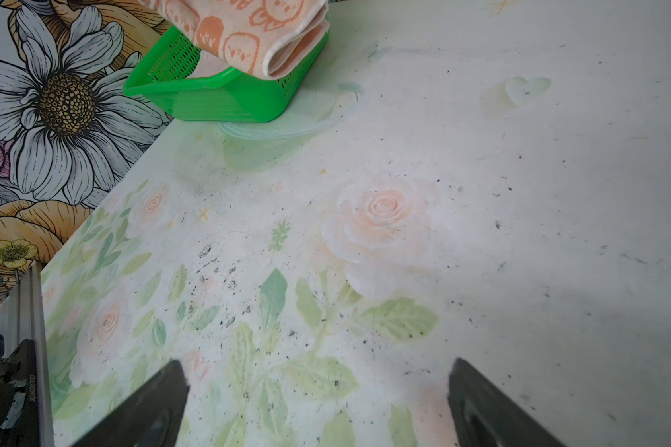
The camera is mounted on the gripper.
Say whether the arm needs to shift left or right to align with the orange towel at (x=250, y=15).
Left
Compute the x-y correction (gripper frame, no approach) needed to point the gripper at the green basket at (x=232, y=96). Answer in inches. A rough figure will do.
Left 4 inches, then up 3 inches
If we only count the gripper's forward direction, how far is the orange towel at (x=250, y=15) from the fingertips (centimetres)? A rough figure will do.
Roughly 30 centimetres
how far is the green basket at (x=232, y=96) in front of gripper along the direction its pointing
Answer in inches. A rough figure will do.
Roughly 12 inches
